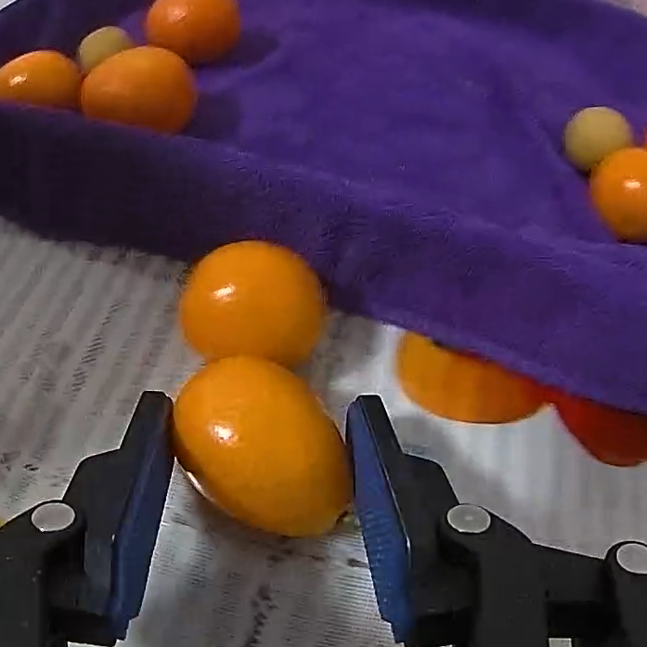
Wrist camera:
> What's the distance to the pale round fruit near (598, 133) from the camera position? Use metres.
0.175 metres
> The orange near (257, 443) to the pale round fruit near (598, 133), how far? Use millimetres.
162 millimetres
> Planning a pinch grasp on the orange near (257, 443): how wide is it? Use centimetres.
2.9 centimetres
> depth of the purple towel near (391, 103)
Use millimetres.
216 millimetres
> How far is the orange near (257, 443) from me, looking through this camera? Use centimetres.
10.3 centimetres
